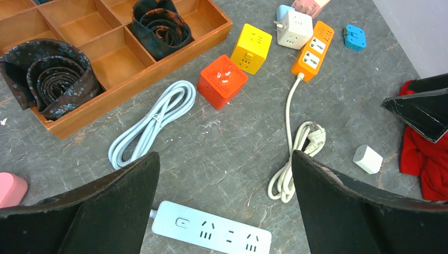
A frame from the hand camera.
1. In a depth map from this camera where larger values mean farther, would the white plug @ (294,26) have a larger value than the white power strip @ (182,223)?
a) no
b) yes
b) yes
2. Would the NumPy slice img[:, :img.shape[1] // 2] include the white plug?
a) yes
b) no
b) no
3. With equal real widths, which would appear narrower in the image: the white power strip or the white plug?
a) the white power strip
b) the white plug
b) the white plug
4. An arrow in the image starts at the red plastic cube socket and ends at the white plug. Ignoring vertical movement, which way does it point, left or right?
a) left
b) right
b) right
